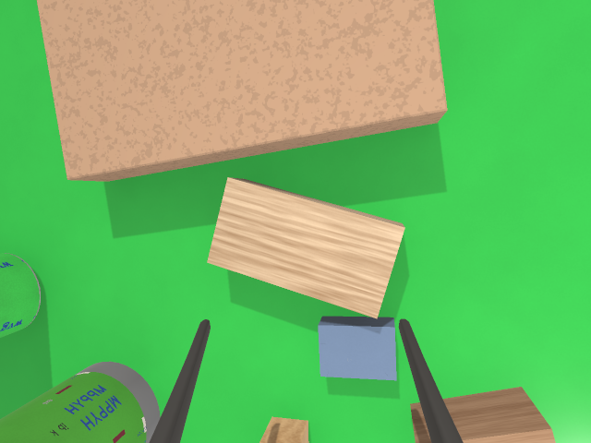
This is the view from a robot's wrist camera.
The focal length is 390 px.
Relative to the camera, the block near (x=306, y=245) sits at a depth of 8 in.
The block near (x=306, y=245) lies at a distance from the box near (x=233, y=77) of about 3 in.
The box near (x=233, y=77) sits 7 in from the camera.
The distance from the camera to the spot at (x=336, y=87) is 7 in.
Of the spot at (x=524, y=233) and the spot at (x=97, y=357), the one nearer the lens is the spot at (x=524, y=233).
